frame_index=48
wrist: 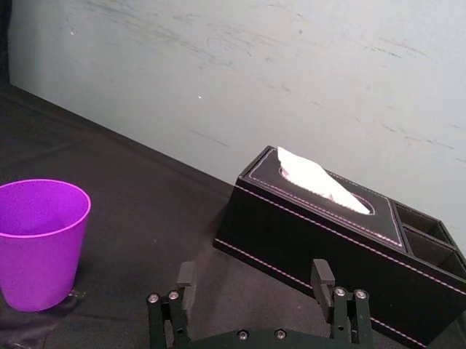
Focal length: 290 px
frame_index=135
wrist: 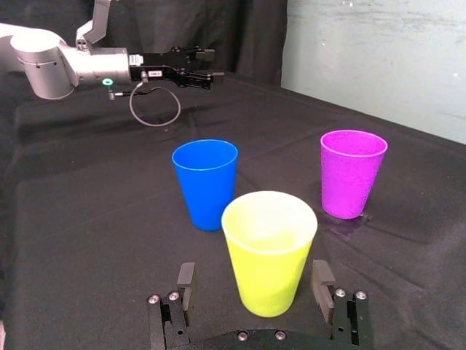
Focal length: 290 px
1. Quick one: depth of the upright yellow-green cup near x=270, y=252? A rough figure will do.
172 mm.
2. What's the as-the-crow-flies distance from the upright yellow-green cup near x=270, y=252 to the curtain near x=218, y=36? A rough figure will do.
893 mm.
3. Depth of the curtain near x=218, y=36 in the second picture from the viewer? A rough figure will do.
909 mm.
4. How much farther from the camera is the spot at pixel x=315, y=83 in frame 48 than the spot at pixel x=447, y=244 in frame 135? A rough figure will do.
324 mm.
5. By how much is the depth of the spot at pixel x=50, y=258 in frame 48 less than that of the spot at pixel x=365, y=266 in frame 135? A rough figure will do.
79 mm.
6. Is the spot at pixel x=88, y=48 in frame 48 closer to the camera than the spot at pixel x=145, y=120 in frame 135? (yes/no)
No.
